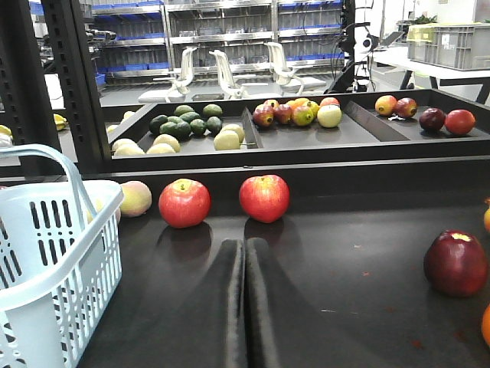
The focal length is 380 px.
<question>Tell me whether the jaws would still fall short of the basket at column 60, row 266 once pushed 9.2 centimetres along their axis. True or false?</question>
<answer>True</answer>
<question>So is the basket at column 60, row 266 left of the fingers, or right of them?</question>
<answer>Left</answer>
